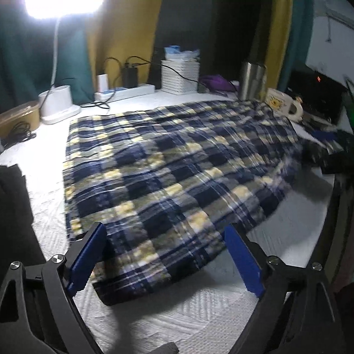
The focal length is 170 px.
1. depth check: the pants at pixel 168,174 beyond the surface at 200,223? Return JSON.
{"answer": true}
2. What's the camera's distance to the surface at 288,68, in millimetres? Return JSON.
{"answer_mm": 681}
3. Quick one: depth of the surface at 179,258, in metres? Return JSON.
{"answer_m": 0.113}
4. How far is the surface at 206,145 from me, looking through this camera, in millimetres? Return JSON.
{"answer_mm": 199}
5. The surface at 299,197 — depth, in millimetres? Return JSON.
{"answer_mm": 205}
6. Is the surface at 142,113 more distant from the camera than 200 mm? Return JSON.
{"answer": true}
